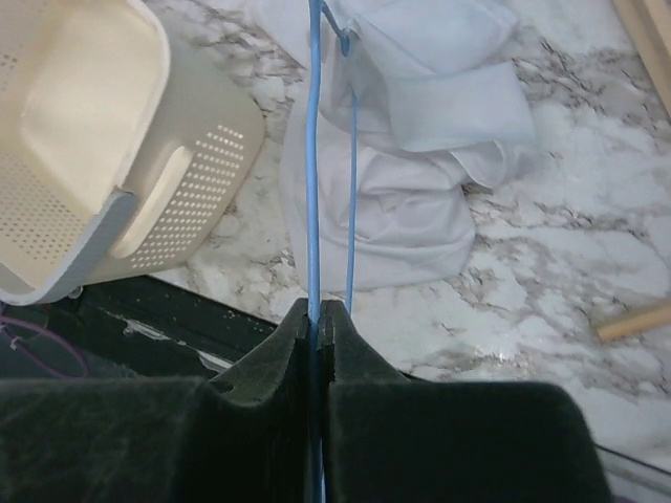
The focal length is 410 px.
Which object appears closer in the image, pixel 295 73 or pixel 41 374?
pixel 295 73

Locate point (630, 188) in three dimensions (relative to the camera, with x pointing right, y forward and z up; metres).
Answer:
(0.274, 0.381, 0.061)

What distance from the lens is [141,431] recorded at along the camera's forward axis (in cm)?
3.2

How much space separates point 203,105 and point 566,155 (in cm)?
33.8

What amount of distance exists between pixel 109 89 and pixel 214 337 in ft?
1.133

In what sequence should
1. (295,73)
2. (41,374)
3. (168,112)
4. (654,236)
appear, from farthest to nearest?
(41,374) > (295,73) > (654,236) > (168,112)

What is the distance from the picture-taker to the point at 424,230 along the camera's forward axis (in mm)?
402

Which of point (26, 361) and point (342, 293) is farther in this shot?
point (26, 361)

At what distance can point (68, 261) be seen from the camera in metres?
0.313

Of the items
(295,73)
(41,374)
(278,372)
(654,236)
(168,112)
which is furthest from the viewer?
(41,374)

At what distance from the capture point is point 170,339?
519 millimetres

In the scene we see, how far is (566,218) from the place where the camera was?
396 mm

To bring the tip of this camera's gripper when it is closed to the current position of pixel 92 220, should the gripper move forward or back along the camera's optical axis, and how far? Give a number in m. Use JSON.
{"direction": "forward", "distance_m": 0.158}

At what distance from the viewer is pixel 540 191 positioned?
40.2 cm

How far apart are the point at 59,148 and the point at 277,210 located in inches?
12.83

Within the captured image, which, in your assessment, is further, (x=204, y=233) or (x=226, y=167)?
(x=204, y=233)

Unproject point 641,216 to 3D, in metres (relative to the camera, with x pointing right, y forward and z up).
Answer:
(0.282, 0.379, 0.034)

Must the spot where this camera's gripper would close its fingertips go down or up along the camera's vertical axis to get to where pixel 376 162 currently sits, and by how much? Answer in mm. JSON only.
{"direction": "up", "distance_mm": 103}

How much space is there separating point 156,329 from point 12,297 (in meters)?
0.211

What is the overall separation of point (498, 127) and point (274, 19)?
287 mm

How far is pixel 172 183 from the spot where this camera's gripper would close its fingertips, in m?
0.262

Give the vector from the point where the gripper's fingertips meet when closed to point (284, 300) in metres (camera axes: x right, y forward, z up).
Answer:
(-0.054, 0.328, -0.036)

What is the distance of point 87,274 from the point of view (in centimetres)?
34.3

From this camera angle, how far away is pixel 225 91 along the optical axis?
377mm

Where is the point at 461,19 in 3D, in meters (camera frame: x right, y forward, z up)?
(0.126, 0.413, 0.237)

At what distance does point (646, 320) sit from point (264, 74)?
46.0 cm

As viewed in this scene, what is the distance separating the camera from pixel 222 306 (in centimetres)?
50.1
